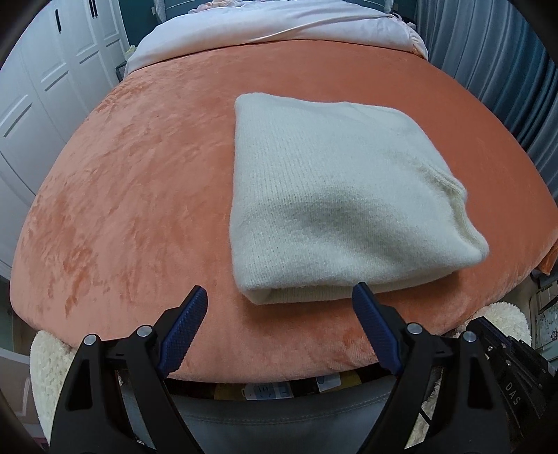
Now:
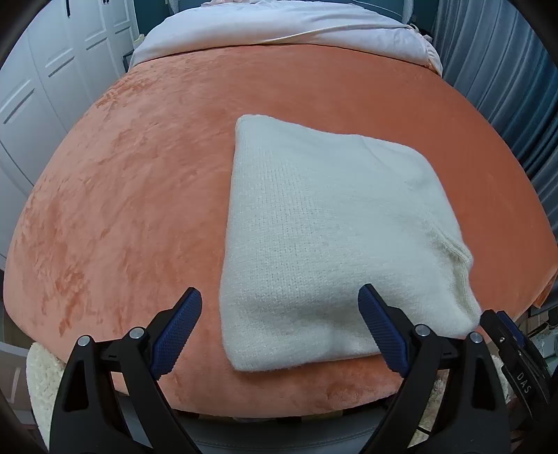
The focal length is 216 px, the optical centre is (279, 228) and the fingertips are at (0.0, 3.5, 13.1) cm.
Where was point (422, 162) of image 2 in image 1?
[407, 118]
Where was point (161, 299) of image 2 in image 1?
[168, 257]
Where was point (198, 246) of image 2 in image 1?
[203, 206]
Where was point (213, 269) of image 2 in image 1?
[219, 223]
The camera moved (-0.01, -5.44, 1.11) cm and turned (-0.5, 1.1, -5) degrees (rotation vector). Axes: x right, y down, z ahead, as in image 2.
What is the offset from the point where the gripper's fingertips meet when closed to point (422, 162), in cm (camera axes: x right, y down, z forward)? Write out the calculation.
Same point in image 1: (407, 118)
Lens distortion: too large to triangulate
Estimated depth ≈ 21.5 cm
Right of the camera ≈ 17.7 cm
Down from the camera ≈ -8.1 cm
Offset = (right, down, depth) - fingertips = (17.7, -8.1, 21.5) - (0.0, 3.5, 13.1) = (17.7, -11.6, 8.4) cm
Is that point where the fingertips would close? no
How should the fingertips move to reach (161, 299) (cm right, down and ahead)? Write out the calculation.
Same point in image 1: (168, 257)
Lens distortion: too large to triangulate
Estimated depth ≈ 19.1 cm
Right of the camera ≈ -12.3 cm
Down from the camera ≈ 7.4 cm
Offset = (right, down, depth) - fingertips = (-12.3, 7.4, 19.1) - (0.0, 3.5, 13.1) = (-12.3, 3.9, 6.0) cm
Is that point where the fingertips would close? no
